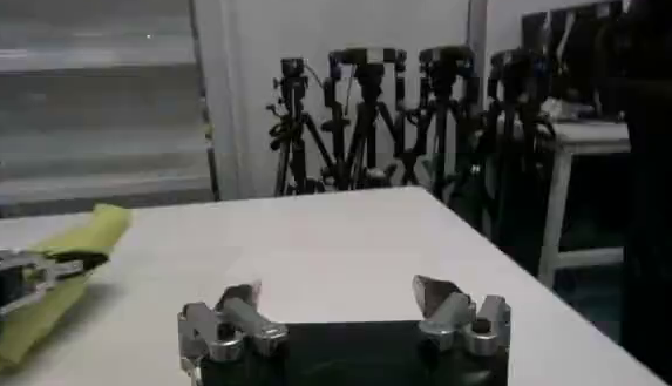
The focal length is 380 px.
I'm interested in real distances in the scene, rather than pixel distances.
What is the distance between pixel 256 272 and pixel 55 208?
1.278 metres

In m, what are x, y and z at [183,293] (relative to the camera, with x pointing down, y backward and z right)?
(0.122, -0.457, -0.185)

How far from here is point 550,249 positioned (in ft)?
4.924

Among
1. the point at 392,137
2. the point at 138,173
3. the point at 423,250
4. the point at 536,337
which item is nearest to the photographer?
the point at 536,337

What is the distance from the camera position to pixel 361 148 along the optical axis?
1.385 m

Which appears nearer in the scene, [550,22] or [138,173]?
[138,173]

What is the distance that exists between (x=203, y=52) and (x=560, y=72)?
4.613 feet

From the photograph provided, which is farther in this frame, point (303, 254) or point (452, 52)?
point (452, 52)

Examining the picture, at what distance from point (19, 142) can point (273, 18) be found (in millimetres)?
1072

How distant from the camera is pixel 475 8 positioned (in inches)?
68.64

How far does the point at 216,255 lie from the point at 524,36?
5.933ft

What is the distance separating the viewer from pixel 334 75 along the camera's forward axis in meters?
1.254

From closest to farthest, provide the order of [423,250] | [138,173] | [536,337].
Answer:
[536,337]
[423,250]
[138,173]

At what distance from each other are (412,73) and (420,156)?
432mm

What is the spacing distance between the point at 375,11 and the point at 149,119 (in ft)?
3.391

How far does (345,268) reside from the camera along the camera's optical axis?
1.626 feet

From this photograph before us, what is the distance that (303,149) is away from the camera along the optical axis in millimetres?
1196

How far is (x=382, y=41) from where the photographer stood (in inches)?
67.39

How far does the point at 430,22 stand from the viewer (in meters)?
1.728

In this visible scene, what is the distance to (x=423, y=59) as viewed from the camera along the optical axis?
140.9 cm

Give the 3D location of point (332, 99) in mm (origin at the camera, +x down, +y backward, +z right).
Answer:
(-307, -1268, -12)

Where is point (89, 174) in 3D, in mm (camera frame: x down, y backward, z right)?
(-62, -1240, -813)

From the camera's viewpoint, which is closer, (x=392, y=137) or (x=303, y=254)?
(x=303, y=254)
